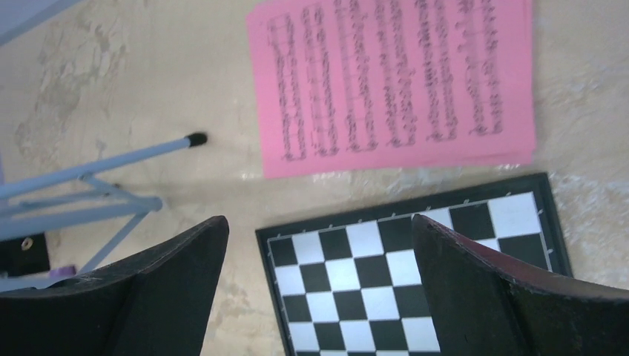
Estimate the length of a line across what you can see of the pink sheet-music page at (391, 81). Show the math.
Actual size ~ 30.1 cm
Edges: (256, 89), (531, 74)
Apparent size = sqrt((531 - 256)**2 + (89 - 74)**2) = 275 px
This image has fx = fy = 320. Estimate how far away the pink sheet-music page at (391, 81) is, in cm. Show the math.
Depth = focal length * actual size / apparent size = 320 * 30.1 / 275 = 35.0 cm
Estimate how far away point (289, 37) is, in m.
0.389
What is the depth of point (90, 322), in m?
0.061
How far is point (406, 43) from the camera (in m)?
0.333
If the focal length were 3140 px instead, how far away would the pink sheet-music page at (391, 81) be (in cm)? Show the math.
Depth = focal length * actual size / apparent size = 3140 * 30.1 / 275 = 343.7 cm
